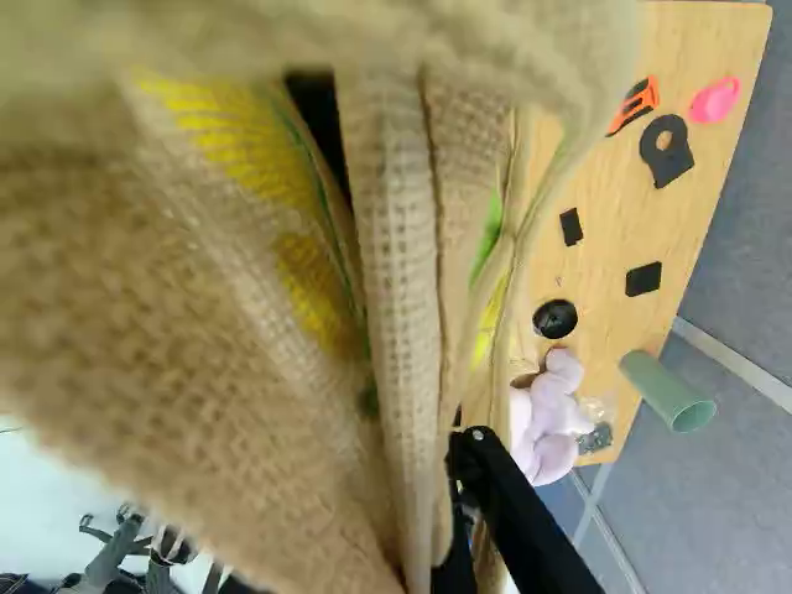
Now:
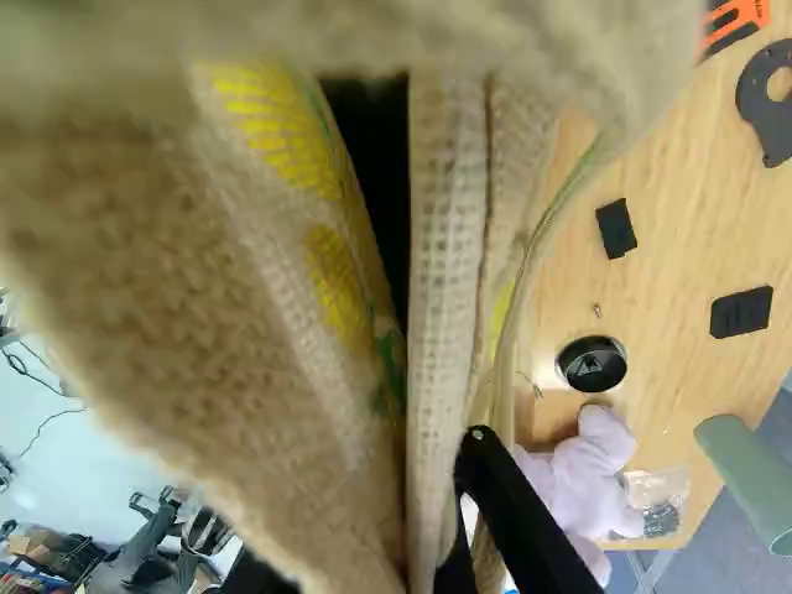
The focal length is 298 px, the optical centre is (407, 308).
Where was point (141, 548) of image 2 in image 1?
[107, 567]
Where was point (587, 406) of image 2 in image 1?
[552, 349]
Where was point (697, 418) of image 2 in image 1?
[620, 354]
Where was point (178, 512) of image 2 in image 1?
[141, 529]
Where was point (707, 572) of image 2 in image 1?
[634, 477]
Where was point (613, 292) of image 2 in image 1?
[569, 268]
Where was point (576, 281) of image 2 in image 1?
[546, 262]
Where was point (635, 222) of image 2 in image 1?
[582, 222]
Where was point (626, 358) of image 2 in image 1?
[576, 313]
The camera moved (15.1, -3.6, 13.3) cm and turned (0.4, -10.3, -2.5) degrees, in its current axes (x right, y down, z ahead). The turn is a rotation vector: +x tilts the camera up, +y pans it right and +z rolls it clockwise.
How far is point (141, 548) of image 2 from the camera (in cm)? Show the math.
Match in image 1: (107, 567)
Lens distortion: too large to triangulate
Depth by eye ≈ 171.6 cm
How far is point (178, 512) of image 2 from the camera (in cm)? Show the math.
Match in image 1: (141, 529)
Lens distortion: too large to triangulate
Depth by eye ≈ 201.2 cm
